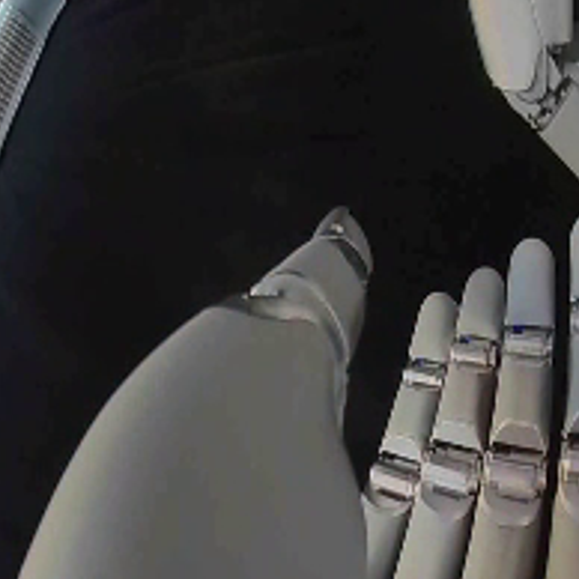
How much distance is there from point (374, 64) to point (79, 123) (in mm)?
771

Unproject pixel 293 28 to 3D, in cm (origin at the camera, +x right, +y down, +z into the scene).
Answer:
(0.6, -45.3, 82.1)

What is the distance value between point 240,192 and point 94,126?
51.7 cm

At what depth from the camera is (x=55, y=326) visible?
80.4 cm

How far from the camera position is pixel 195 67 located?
2.916 ft

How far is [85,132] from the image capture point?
972mm

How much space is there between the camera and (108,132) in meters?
0.931

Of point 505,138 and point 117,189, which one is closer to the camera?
point 505,138

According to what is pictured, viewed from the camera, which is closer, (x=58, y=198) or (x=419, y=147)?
(x=419, y=147)

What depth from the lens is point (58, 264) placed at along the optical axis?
0.858 m

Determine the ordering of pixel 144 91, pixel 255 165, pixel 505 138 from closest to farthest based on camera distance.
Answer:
pixel 505 138
pixel 255 165
pixel 144 91

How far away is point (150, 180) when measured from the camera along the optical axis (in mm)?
824

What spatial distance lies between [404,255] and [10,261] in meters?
0.975

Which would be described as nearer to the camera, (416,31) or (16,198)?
(416,31)

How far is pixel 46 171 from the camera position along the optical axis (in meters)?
0.991

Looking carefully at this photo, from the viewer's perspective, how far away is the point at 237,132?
780 mm

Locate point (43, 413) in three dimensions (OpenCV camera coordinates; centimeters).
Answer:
(-52.6, 19.2, 75.0)

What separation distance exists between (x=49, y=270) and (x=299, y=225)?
0.614 metres

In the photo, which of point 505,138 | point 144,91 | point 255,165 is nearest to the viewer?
point 505,138

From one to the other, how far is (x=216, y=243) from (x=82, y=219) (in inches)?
15.27

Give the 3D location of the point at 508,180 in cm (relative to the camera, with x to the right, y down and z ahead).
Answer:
(33.5, -14.5, 57.0)

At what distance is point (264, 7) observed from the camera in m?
0.876

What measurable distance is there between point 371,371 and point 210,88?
605 mm
